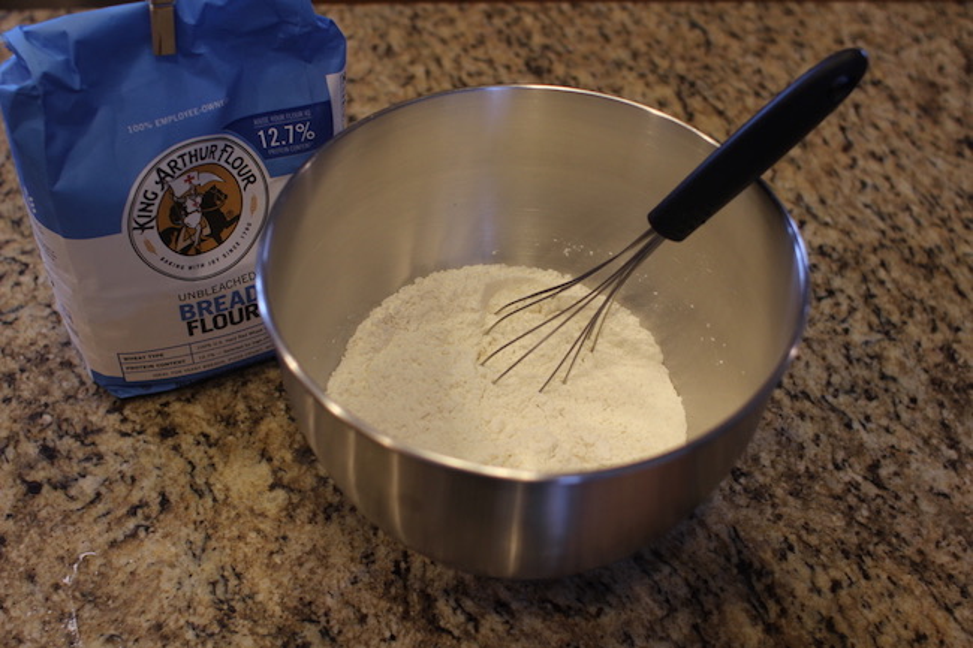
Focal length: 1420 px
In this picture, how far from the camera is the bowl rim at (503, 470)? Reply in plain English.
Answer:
Close to 49.9 centimetres.
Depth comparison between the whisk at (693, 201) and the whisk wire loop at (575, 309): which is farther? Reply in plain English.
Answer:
The whisk wire loop, by depth.
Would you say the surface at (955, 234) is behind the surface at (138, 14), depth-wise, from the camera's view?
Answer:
Yep
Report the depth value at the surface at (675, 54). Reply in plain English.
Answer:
The surface at (675, 54) sits about 86.4 centimetres away.
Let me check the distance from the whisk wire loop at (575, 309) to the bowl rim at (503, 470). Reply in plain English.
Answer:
approx 19.5 centimetres
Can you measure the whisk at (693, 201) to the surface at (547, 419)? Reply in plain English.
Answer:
Roughly 11.6 centimetres.
